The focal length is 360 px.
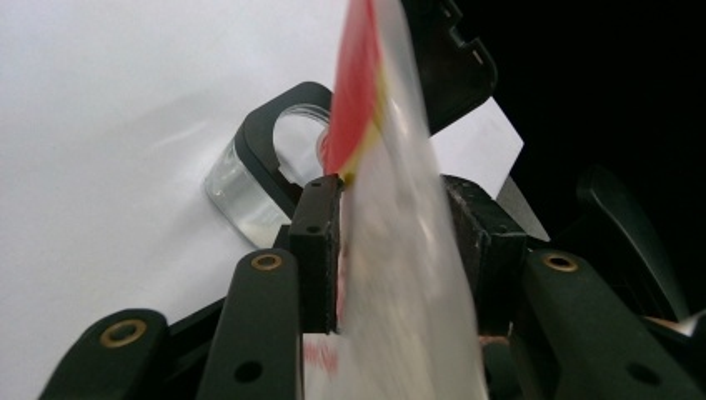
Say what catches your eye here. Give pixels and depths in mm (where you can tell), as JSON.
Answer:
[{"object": "jar", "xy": [250, 179], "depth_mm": 198}, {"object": "pouch", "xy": [400, 250]}]

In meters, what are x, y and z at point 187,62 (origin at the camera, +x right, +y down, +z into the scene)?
(-0.123, -0.102, 0.266)

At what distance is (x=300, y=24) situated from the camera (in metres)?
0.344

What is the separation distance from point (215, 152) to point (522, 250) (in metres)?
0.230

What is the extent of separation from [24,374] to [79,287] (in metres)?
0.042

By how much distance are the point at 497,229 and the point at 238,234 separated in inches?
8.09

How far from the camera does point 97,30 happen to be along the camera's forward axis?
0.236m

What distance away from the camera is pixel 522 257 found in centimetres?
7.7

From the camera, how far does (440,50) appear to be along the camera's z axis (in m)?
0.191

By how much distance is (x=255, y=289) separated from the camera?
65 millimetres

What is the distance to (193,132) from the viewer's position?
0.830 feet

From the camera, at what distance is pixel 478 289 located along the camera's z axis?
0.080 m

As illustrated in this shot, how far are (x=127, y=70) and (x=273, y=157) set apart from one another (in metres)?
0.137

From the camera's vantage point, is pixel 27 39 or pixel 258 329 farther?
pixel 27 39

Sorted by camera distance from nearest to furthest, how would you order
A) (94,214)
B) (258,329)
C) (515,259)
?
(258,329) < (515,259) < (94,214)

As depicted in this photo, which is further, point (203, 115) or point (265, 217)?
point (203, 115)

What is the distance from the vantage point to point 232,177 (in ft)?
0.699

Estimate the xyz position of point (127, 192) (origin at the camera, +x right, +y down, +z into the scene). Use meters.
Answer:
(-0.137, -0.005, 0.218)
